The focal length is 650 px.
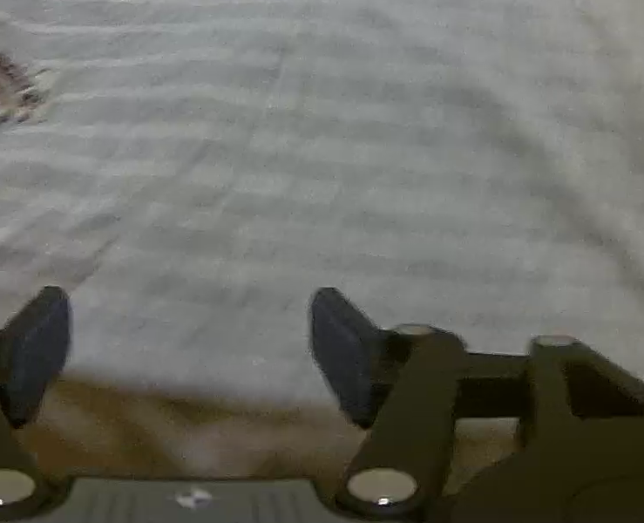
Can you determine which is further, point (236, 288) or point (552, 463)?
point (236, 288)

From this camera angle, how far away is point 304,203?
222mm

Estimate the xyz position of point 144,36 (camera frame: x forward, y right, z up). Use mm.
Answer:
(245, -71, 92)

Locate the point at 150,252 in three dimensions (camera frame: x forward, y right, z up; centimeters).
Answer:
(21.0, -5.7, 0.3)

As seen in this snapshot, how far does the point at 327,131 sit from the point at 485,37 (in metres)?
0.084

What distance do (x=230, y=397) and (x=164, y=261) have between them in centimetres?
5.0

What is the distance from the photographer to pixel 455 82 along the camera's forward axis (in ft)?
0.794

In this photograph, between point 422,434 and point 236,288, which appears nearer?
point 422,434

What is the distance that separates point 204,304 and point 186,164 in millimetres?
51

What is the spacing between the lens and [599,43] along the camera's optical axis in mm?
259

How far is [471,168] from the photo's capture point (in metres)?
0.235

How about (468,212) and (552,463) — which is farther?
(468,212)

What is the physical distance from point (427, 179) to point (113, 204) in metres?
0.112

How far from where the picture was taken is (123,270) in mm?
208

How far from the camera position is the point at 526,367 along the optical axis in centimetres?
9.4

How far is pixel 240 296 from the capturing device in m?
0.208

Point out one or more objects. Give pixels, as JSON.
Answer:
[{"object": "striped T-shirt", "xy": [250, 7]}]

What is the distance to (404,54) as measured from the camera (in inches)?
9.70
